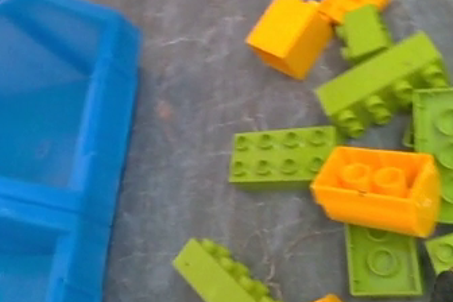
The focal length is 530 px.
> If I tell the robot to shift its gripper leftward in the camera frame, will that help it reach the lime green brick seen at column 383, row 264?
no
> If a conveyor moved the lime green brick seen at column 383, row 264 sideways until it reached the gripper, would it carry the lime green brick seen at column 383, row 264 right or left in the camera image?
left
